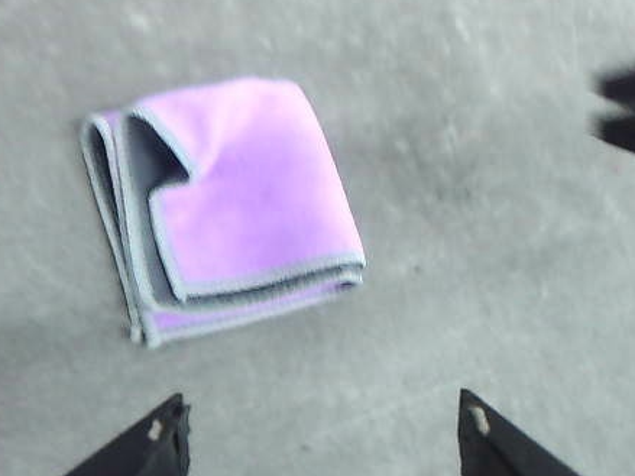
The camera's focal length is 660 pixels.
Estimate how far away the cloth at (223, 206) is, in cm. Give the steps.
Physical size ≈ 12.7 cm
Edges: (192, 87), (254, 320)
Size in the image = √((254 − 192)² + (320 − 87)²) = 241 px
Distance = focal length × physical size / size in the image = 660 × 12.7 / 241 = 34.8 cm
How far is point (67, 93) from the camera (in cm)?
33.6
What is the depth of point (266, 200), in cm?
35.1
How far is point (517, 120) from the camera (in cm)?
49.3
